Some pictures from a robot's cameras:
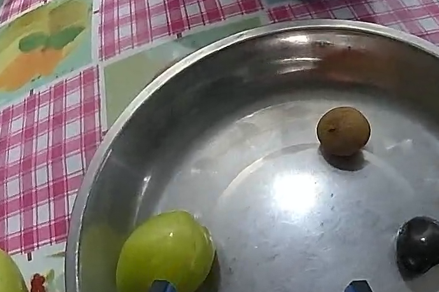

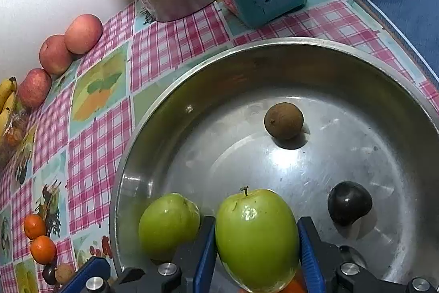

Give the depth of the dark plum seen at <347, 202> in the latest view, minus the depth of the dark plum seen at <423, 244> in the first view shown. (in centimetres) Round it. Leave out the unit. -3
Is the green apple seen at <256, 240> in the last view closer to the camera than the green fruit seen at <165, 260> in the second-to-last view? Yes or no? yes
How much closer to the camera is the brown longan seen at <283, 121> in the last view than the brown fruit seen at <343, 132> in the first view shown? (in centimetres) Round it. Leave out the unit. 3
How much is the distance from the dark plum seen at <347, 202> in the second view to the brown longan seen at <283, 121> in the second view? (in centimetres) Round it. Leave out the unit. 6
